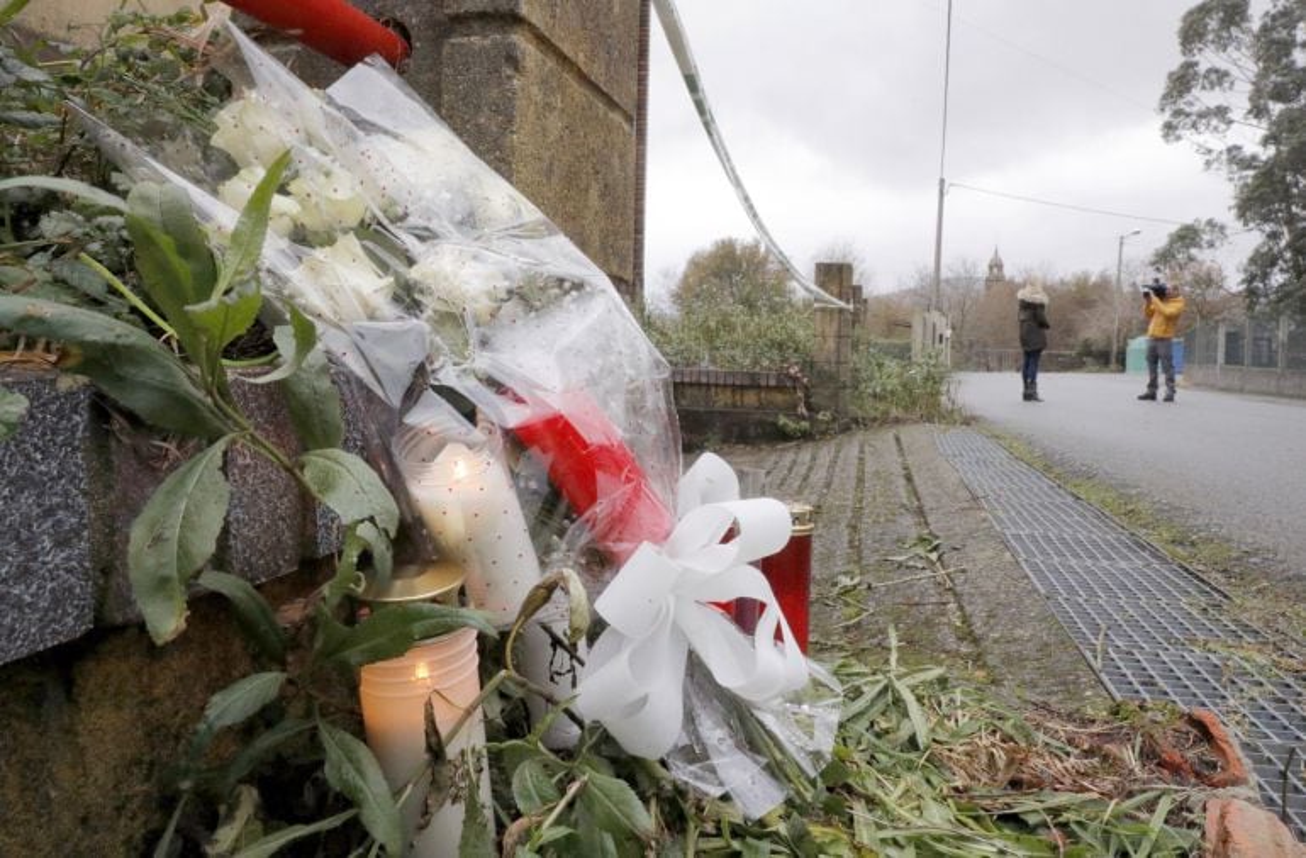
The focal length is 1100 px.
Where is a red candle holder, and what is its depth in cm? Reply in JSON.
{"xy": [597, 475], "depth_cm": 61.0}
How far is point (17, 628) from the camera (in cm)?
41.3
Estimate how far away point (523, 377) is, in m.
0.598
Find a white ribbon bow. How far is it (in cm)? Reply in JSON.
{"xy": [686, 616], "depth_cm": 59.2}
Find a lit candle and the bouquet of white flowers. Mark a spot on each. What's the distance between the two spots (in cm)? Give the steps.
Lit candle: at (474, 519), depth ≈ 55.8 cm
Bouquet of white flowers: at (509, 401), depth ≈ 59.3 cm
Difference across the image ≈ 6.3 cm
Depth difference = 59.3 − 55.8 = 3.5 cm
Straight-line distance = √(difference across the image² + depth difference²) = √(6.3² + 3.5²) = 7.2 cm
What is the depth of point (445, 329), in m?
0.603
